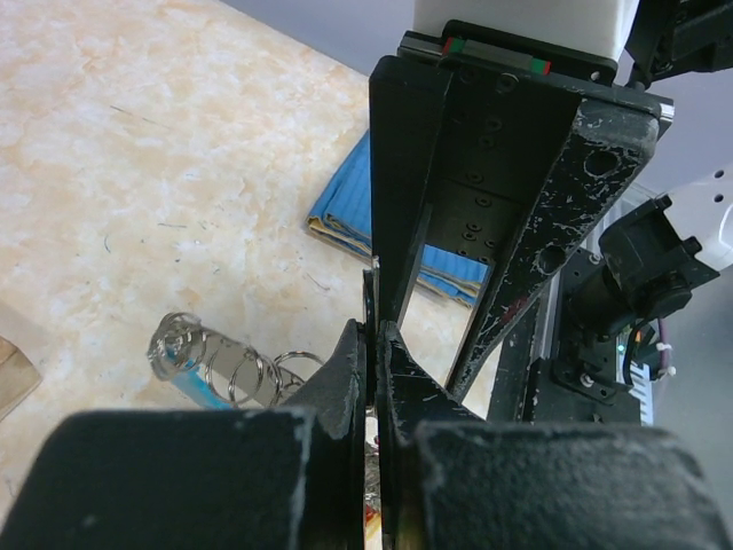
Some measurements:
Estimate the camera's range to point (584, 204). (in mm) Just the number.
126
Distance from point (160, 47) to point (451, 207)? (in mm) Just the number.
536
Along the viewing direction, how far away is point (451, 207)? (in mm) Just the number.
156
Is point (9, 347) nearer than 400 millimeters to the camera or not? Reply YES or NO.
YES
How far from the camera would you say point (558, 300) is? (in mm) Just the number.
493
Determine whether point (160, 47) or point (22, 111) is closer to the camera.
point (22, 111)
